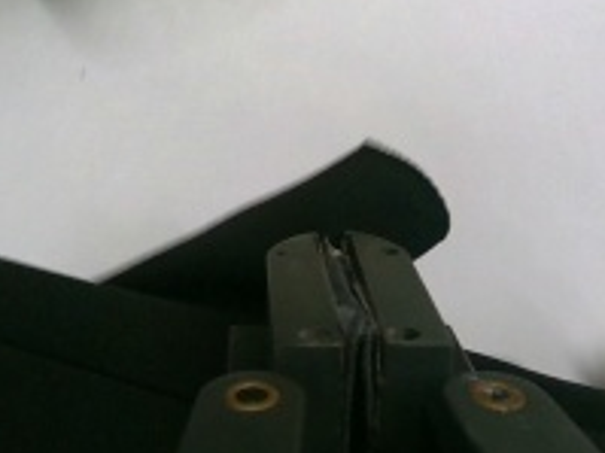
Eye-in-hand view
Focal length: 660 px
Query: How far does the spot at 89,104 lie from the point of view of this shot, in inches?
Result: 10.3 inches
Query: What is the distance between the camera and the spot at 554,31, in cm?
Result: 29.3 centimetres
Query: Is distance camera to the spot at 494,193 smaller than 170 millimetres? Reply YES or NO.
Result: NO
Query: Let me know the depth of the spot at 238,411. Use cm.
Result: 7.0 centimetres
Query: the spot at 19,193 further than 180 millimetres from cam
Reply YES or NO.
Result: YES
